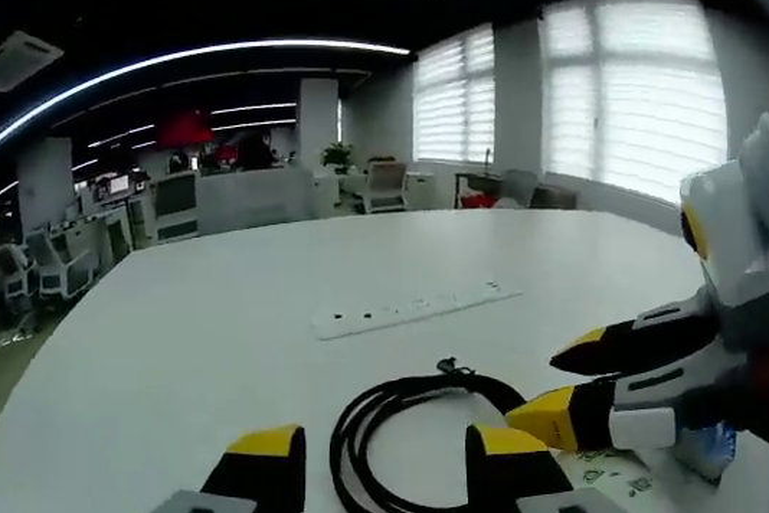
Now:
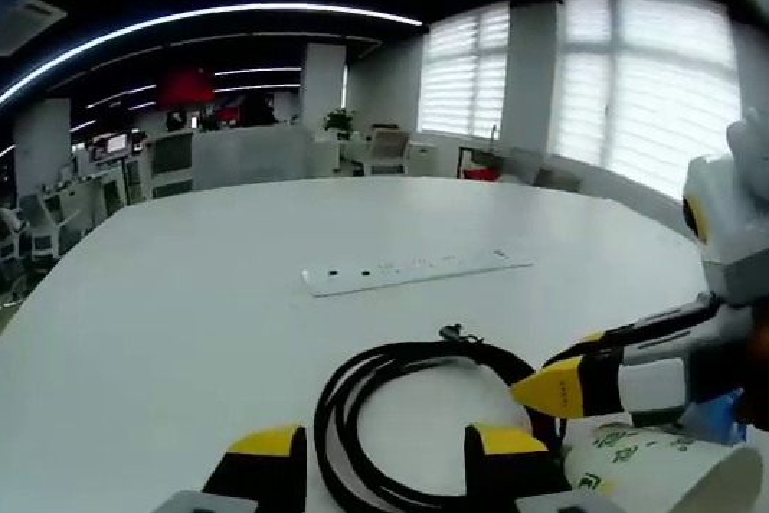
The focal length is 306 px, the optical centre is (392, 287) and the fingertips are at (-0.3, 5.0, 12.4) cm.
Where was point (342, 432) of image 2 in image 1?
[354, 459]
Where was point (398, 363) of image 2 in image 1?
[400, 398]
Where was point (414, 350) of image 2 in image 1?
[414, 385]
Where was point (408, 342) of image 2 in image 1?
[409, 377]
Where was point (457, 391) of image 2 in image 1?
[455, 419]
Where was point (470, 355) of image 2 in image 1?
[464, 385]
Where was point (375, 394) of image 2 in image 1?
[381, 426]
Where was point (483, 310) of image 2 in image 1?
[477, 342]
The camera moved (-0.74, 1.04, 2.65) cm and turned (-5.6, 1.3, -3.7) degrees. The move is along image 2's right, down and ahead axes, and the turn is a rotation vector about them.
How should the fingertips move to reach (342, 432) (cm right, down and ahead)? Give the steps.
In image 1: (354, 459)
Lens distortion: too large to triangulate
Depth ~ 14.7 cm
Right of the camera ~ -2.6 cm
Down from the camera ~ 7.6 cm
Offset = (right, down, depth) - fingertips = (-2.6, 7.6, 14.7) - (-0.3, 5.0, 12.4) = (-2.3, 2.6, 2.3) cm
Would closing now pinch that exact spot? no
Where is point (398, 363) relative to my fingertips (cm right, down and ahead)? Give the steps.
In image 1: (400, 398)
Lens distortion: small
With the camera's turn undone = (400, 398) rotated by (5.6, -1.3, 3.7) degrees = (387, 365)
Disparity in x = 387 - 398 = -11 px
Pixels from centre = 387 - 392 = -5 px
Depth = (focal length * move right - pixels from centre * move ahead) / disparity = (306 * (-0.74) - (-5) * 2.65) / (-11) = (-226.44 - (-13.25)) / (-11) = -213.19 / (-11) = 19.4 cm
Right of the camera = (x - centre x) * depth / focal length = (398 - 392) * 19.4 / 306 = 0.4 cm
Down from the camera = (y - centre y) * depth / focal length = (363 - 287) * 19.4 / 306 = 4.8 cm
Offset = (right, down, depth) - fingertips = (0.4, 4.8, 19.4) - (-0.3, 5.0, 12.4) = (0.7, -0.2, 7.0) cm
Would closing now pinch that exact spot? no
